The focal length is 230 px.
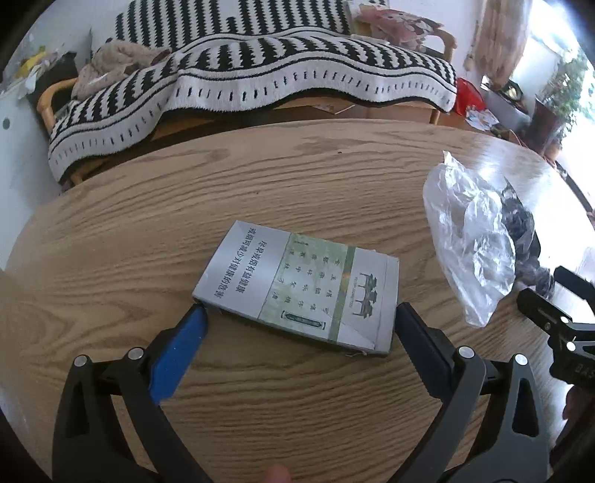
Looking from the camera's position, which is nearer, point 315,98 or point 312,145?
point 312,145

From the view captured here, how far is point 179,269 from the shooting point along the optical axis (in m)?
0.131

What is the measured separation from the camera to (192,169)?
7.34 inches

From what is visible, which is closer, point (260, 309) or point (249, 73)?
point (260, 309)

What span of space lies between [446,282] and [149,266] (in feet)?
0.652

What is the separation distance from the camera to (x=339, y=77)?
56.7 centimetres

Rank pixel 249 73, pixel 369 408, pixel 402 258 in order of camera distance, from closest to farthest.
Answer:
pixel 369 408
pixel 402 258
pixel 249 73

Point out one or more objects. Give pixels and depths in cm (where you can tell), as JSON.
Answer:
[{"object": "red bag", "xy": [468, 97], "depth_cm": 129.4}, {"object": "crumpled clear plastic bag", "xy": [468, 237]}, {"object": "wooden table", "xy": [148, 222], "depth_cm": 15.2}]

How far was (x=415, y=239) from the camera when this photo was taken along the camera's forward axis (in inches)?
5.69

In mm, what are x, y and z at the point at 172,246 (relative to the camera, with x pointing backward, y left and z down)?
(-141, 87, 3)

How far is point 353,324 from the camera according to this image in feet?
0.333

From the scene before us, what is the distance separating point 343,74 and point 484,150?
0.519 metres

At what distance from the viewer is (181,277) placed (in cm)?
12.8

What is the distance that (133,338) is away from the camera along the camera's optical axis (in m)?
0.103

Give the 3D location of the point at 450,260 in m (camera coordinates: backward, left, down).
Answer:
(-0.095, -0.075, 0.010)

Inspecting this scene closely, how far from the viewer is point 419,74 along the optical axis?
58.4 cm

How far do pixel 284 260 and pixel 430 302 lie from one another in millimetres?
92

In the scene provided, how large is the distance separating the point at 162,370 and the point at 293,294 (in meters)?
0.070
